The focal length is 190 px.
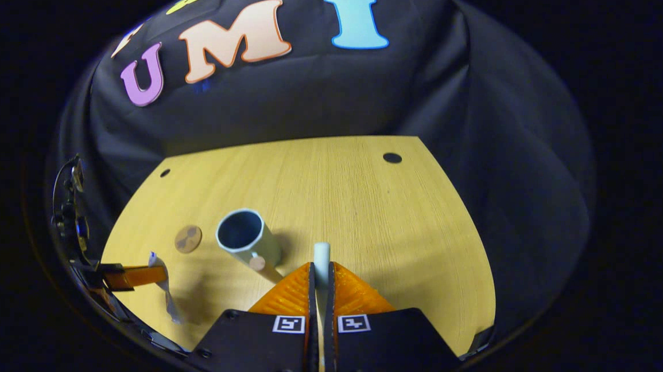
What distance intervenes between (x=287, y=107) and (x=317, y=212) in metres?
0.394

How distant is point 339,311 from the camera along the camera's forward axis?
0.072 metres

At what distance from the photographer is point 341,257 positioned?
10.74 inches

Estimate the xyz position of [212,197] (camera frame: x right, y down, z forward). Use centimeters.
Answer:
(-30.7, 3.3, 40.6)

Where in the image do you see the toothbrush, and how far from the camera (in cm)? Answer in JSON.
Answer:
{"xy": [321, 262], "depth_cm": 12.5}

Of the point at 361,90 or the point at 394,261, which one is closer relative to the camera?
the point at 394,261

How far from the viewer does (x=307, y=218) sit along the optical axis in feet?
1.113

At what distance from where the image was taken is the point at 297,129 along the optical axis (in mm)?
572

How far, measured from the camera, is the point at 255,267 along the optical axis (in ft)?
0.584

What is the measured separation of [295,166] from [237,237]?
0.265 m

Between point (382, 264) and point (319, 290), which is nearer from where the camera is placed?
point (319, 290)

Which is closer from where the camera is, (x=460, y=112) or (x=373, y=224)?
(x=373, y=224)

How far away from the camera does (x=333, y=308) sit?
0.075 meters

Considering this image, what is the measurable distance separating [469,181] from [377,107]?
501 millimetres

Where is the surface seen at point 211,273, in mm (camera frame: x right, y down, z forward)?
(-221, 186, 251)

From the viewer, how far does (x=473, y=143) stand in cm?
52.2

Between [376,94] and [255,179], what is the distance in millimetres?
451

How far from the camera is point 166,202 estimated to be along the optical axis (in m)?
0.400
